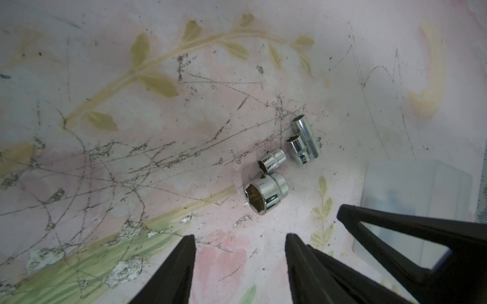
Q: What forward distance along the approach axis separates the fingertips from the short socket at (273, 159)?
[1] 5.0 centimeters
[2] 3.0 centimeters
[3] 14.2 centimeters
[4] 8.5 centimeters
A: 4
Q: What planar nudge makes the fingers point straight at the short socket at (273, 159)?
[1] 3.3 centimeters to the left, then 0.1 centimeters up
[2] 3.3 centimeters to the right, then 0.1 centimeters up
A: 2
